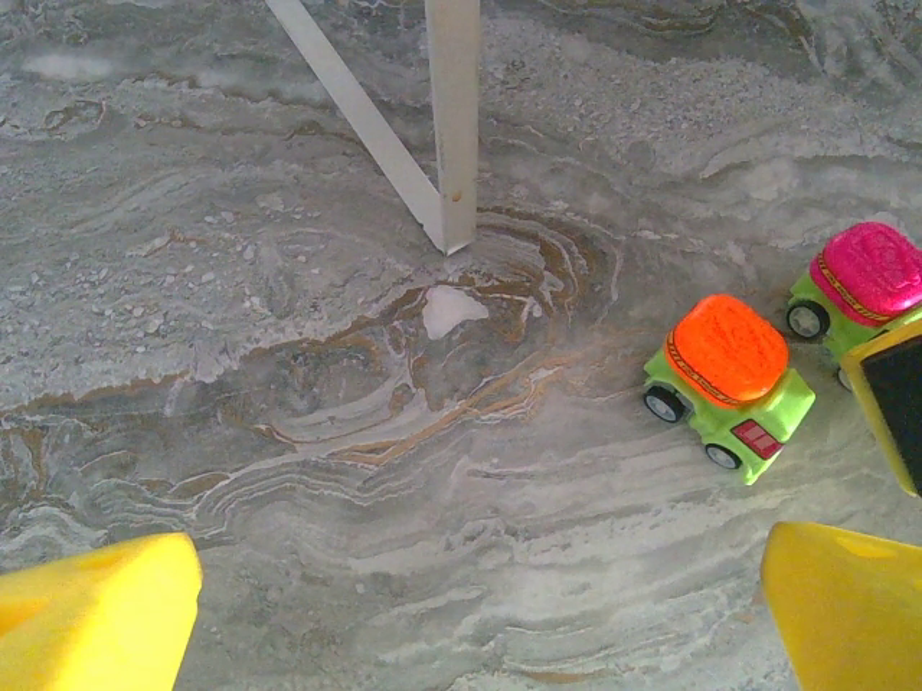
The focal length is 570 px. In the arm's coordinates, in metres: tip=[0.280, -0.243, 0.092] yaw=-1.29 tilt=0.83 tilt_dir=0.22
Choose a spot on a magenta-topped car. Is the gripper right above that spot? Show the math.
Magenta-topped car: at (859, 291)
Going straight down, the gripper lands at: (460, 564)
Error right in the image ~ 0.117 m
Error up in the image ~ 0.073 m
Image right, in the arm's axes = (cos(yaw), sin(yaw)) = (cos(-1.29), sin(-1.29)) = (0.277, -0.961)
Image up, in the arm's axes = (-sin(yaw), cos(yaw)) = (0.961, 0.277)
Move = error right * image right + error up * image up = 0.117 * (0.277, -0.961) + 0.073 * (0.961, 0.277) = (0.103, -0.092) m
New position = tip + move = (0.280, -0.243) + (0.103, -0.092) = (0.383, -0.335) m
Length of the move = sqrt(0.103**2 + (-0.092)**2) = 0.138 m
Lined up (within 0.02 m)? 0.138 >= 0.02, so no
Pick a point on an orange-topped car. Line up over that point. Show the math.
Orange-topped car: at (722, 375)
Going straight down, the gripper lands at: (460, 564)
Error right in the image ~ 0.068 m
Error up in the image ~ 0.046 m
Image right, in the arm's axes = (cos(yaw), sin(yaw)) = (cos(-1.29), sin(-1.29)) = (0.277, -0.961)
Image up, in the arm's axes = (-sin(yaw), cos(yaw)) = (0.961, 0.277)
Move = error right * image right + error up * image up = 0.068 * (0.277, -0.961) + 0.046 * (0.961, 0.277) = (0.063, -0.053) m
New position = tip + move = (0.280, -0.243) + (0.063, -0.053) = (0.343, -0.296) m
Length of the move = sqrt(0.063**2 + (-0.053)**2) = 0.082 m
Lined up before moving (within 0.02 m)? 0.082 >= 0.02, so no
